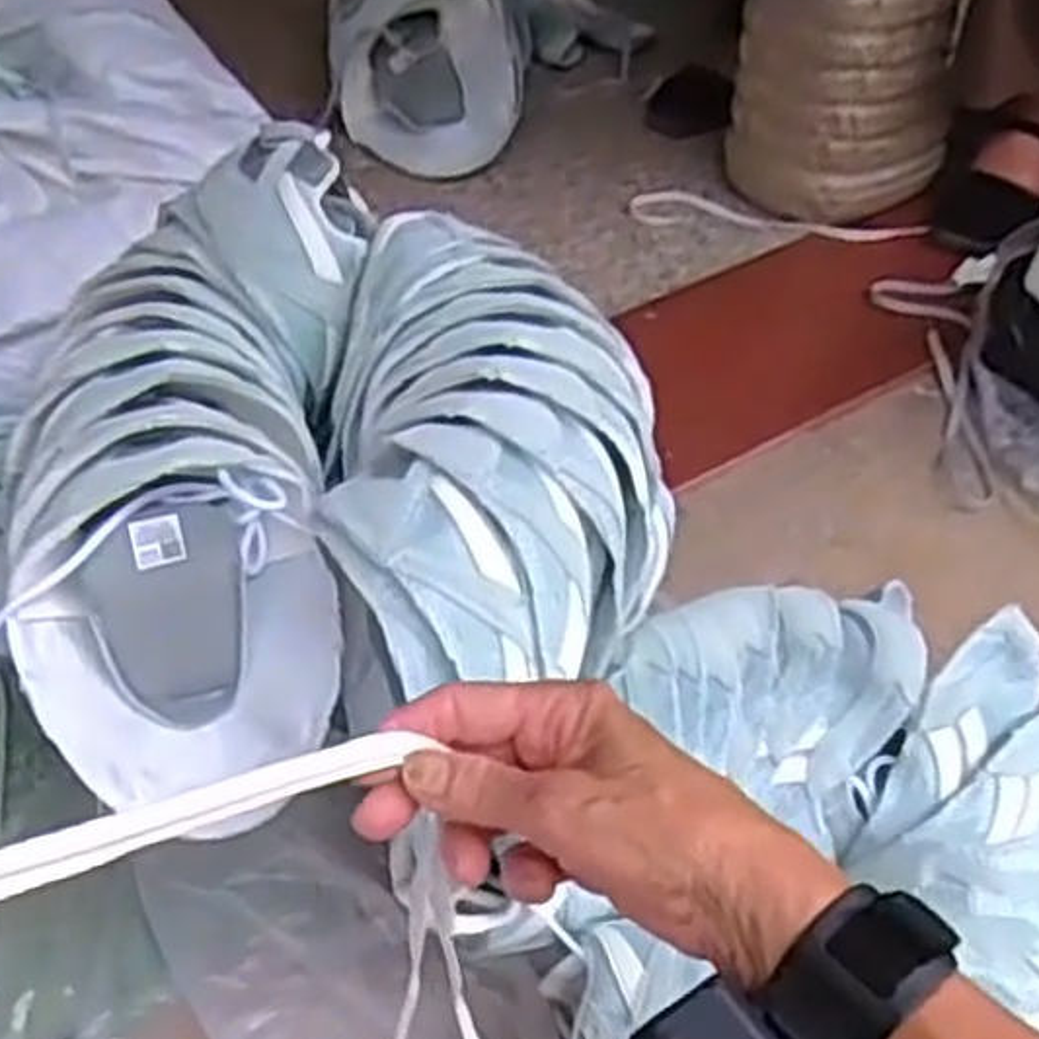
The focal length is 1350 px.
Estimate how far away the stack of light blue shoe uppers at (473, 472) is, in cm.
72.3
